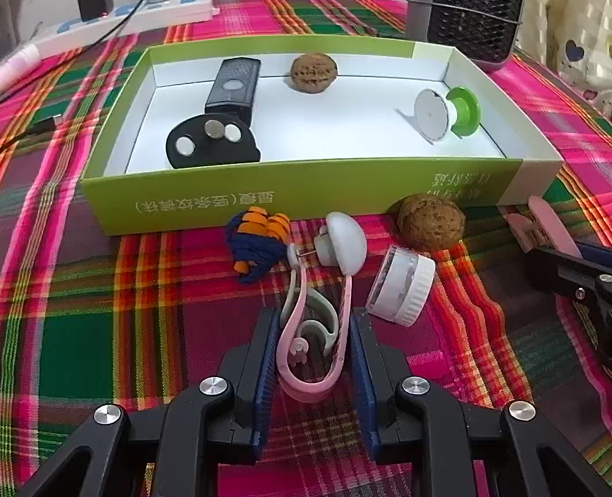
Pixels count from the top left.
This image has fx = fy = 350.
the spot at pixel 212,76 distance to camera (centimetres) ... 22.7
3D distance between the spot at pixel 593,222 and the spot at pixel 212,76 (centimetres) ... 28.4
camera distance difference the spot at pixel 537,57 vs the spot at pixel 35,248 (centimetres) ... 42.3
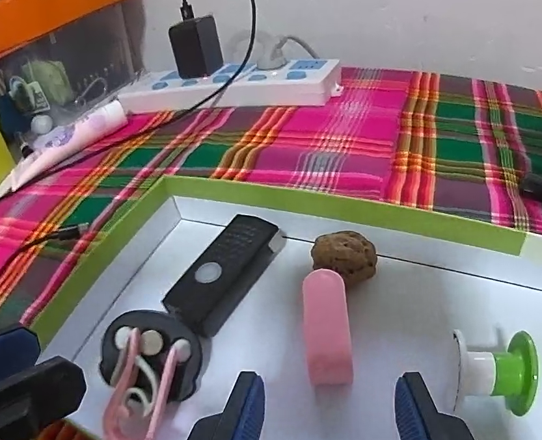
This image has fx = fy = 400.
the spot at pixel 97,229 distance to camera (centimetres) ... 27.4
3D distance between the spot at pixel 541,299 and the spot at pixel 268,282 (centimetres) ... 13.8
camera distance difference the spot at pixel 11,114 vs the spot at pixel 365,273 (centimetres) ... 34.1
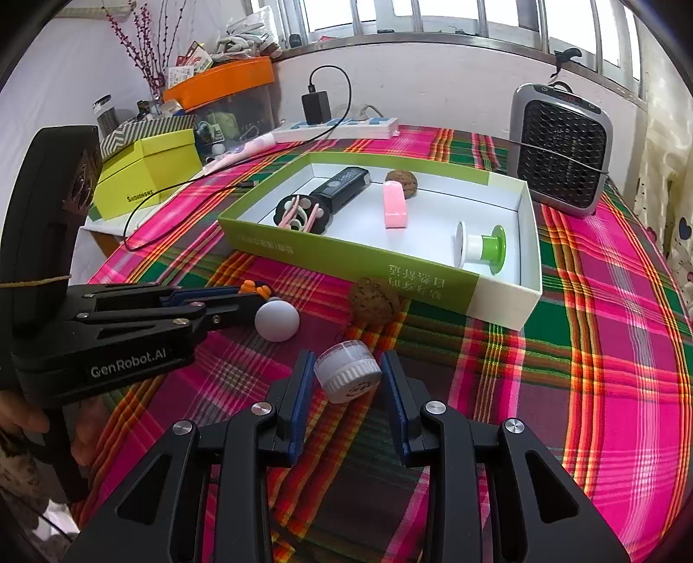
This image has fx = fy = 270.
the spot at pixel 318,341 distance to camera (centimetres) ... 15.2
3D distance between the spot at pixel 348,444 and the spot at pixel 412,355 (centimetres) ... 5.8
